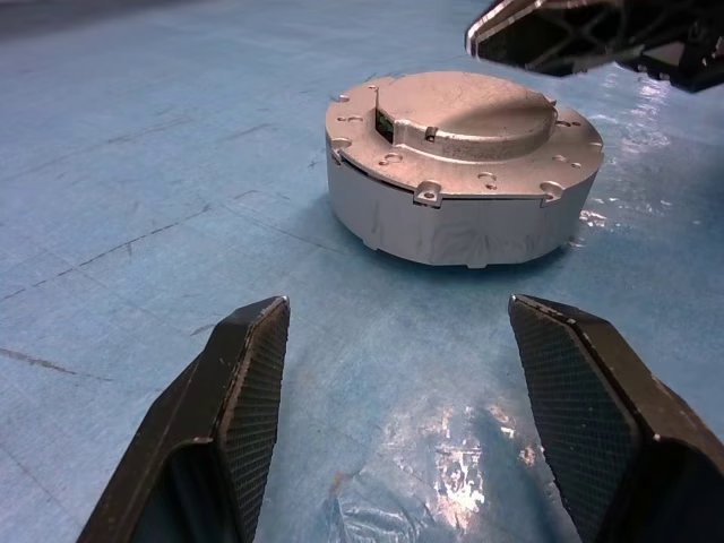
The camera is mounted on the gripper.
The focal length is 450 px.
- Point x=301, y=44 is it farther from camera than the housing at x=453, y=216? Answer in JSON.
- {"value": true}
